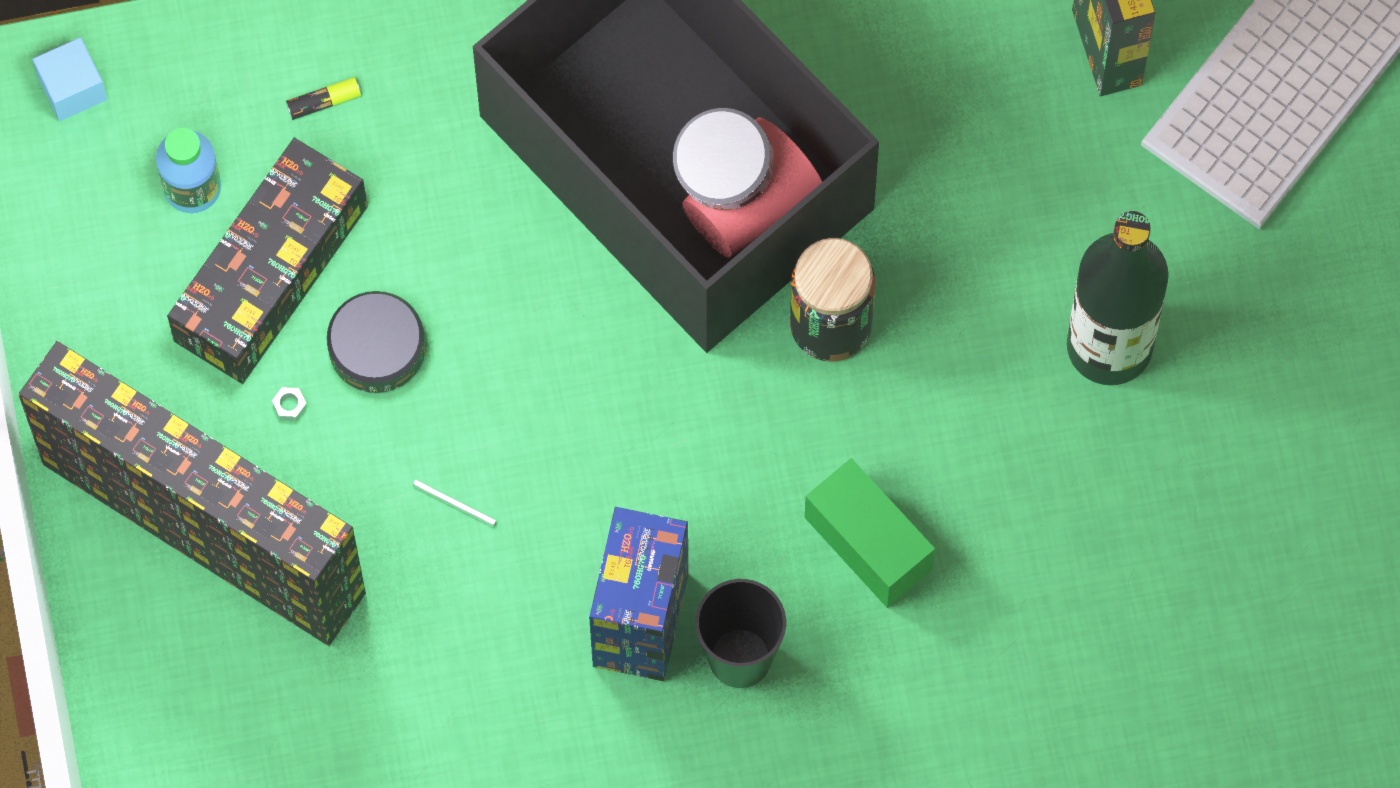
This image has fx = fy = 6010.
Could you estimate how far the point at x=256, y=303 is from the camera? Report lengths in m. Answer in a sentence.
It's roughly 5.21 m from the lens.
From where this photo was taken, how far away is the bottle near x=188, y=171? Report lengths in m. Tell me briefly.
Approximately 5.23 m.
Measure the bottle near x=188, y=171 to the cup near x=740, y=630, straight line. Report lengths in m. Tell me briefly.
Just about 0.63 m.
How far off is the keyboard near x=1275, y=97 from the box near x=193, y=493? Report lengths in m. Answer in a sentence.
They're about 1.04 m apart.
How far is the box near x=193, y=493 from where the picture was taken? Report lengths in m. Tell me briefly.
Depth: 5.02 m.
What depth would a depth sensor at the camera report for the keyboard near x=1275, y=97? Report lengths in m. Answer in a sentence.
The keyboard near x=1275, y=97 sits about 5.33 m away.
